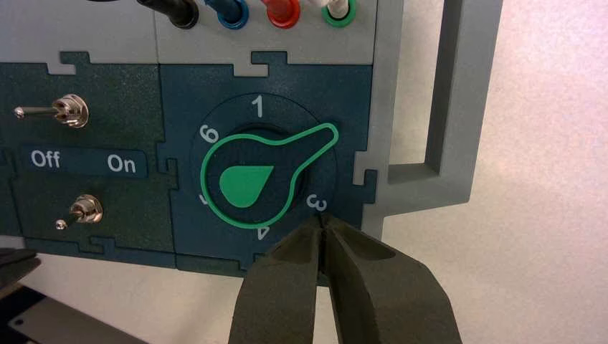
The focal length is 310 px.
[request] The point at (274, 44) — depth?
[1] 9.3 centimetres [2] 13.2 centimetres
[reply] [2] 13.2 centimetres
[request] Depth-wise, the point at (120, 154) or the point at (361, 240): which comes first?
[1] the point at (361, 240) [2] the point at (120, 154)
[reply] [1] the point at (361, 240)
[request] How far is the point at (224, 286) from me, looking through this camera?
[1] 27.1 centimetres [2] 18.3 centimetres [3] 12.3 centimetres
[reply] [1] 27.1 centimetres
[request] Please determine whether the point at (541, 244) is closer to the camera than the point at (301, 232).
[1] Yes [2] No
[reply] [2] No
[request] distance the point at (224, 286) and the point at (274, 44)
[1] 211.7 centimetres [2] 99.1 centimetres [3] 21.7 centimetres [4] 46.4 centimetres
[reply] [3] 21.7 centimetres
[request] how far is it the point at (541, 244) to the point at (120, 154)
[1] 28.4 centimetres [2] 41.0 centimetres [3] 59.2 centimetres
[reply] [1] 28.4 centimetres
